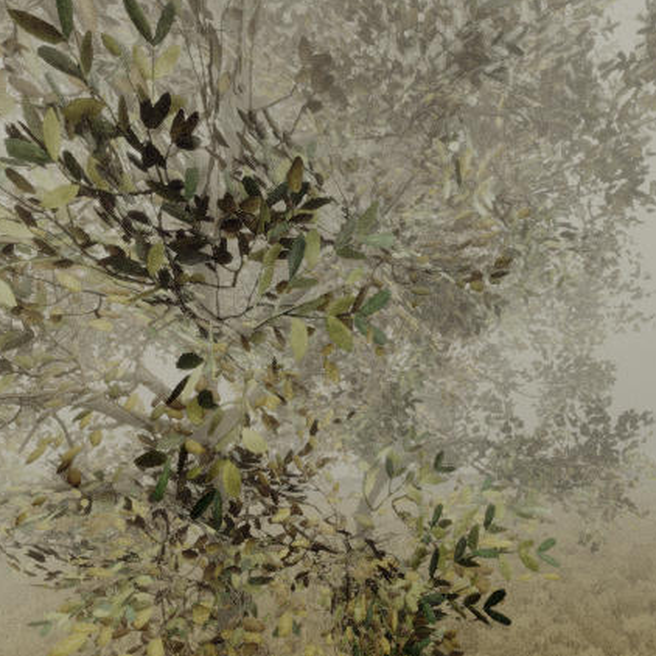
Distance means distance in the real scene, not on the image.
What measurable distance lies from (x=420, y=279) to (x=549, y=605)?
7.59 meters

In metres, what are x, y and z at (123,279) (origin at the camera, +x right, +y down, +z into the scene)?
(-1.01, -0.22, 2.73)

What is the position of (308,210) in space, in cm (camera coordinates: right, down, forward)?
(-6, -45, 208)

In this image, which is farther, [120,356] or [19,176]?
[120,356]

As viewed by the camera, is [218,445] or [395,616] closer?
[218,445]

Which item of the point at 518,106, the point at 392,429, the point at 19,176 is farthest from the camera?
the point at 392,429

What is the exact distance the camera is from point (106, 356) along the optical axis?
33.5ft

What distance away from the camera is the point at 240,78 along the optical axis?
311 inches

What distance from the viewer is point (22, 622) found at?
10182 mm

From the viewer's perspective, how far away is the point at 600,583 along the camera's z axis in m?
9.89

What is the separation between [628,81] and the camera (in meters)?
5.39

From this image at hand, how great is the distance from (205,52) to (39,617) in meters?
10.8

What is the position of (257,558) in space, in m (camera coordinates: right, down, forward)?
(-0.58, 1.98, 4.10)

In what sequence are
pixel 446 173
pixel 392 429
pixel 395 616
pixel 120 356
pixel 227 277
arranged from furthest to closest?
1. pixel 120 356
2. pixel 227 277
3. pixel 392 429
4. pixel 446 173
5. pixel 395 616

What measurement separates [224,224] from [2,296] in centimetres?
96

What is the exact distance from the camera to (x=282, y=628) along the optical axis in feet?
10.6

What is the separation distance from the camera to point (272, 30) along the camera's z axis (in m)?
6.21

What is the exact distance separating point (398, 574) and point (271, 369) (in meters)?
1.66

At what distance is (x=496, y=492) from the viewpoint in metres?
3.14

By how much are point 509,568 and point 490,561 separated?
402 inches

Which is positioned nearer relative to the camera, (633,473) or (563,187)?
(563,187)

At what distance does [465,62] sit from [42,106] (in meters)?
3.24

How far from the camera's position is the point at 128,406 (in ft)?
7.42
